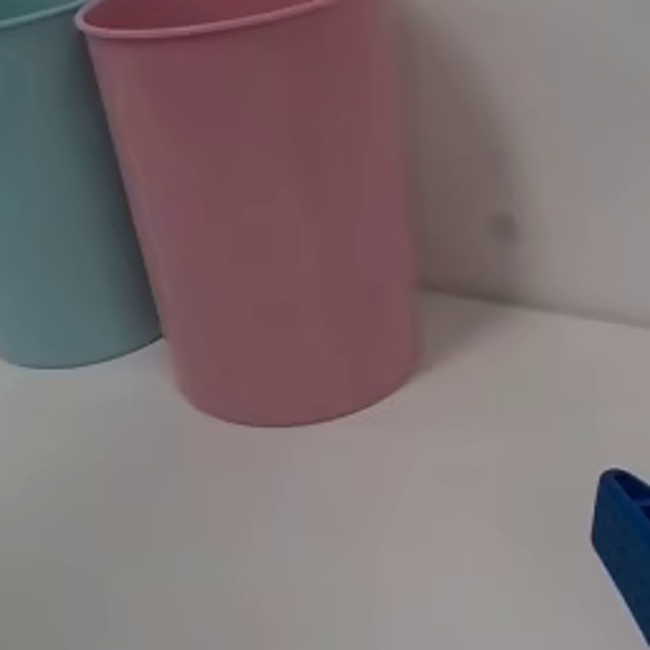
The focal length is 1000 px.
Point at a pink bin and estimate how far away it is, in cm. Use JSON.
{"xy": [261, 153], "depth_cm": 46.2}
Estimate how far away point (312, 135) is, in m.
0.46
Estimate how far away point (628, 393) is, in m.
0.50
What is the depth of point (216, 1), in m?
0.58
